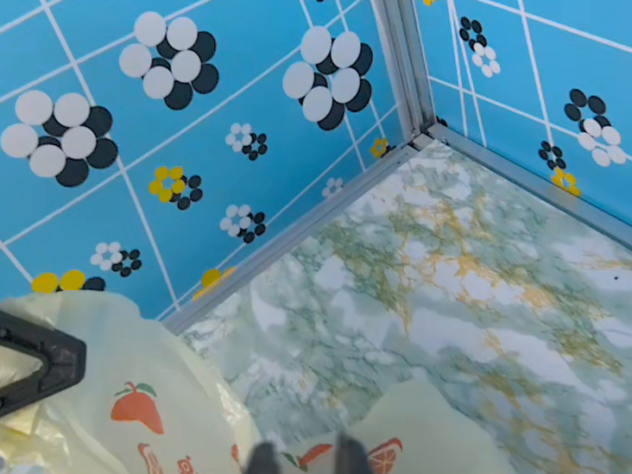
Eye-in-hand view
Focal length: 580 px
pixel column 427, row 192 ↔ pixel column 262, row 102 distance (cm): 23.6
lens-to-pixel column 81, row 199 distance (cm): 65.5
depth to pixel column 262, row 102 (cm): 72.3
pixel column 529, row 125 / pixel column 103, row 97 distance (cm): 49.5
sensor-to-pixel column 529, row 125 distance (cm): 69.1
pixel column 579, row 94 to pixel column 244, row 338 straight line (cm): 43.8
